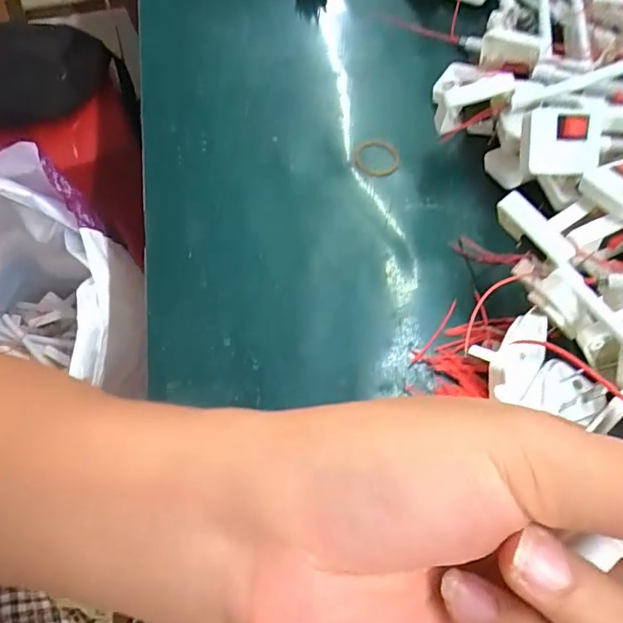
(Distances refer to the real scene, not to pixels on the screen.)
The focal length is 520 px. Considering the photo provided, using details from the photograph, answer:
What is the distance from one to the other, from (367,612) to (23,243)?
66.5 centimetres

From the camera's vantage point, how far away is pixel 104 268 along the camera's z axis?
45.4 cm

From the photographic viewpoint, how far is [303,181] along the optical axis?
0.37 meters

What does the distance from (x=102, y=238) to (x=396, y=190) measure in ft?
0.90

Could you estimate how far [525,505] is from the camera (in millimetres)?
110

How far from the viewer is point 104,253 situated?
1.520 ft

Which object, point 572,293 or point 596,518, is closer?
point 596,518

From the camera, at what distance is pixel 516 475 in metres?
0.11

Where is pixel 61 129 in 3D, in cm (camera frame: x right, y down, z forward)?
(-30.9, -22.5, 64.3)

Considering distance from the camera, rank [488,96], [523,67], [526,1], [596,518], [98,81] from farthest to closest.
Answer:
1. [98,81]
2. [526,1]
3. [523,67]
4. [488,96]
5. [596,518]

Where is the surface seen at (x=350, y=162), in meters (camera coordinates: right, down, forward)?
(0.027, -0.105, 0.368)

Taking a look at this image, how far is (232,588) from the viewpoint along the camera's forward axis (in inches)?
4.61

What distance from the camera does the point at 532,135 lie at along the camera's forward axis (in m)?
0.31

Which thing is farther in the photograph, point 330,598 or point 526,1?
point 526,1

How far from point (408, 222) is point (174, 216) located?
18.0cm

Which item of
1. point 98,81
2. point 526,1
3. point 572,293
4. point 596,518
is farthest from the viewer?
point 98,81

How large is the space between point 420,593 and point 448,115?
0.30m

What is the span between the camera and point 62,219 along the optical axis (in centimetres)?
48.6

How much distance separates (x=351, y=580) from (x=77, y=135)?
0.67m

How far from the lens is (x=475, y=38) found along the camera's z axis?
42.4 cm

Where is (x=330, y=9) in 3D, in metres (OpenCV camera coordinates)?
(0.018, -0.279, 0.480)

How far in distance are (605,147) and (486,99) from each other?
0.08 meters

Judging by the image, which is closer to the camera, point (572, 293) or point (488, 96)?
point (572, 293)
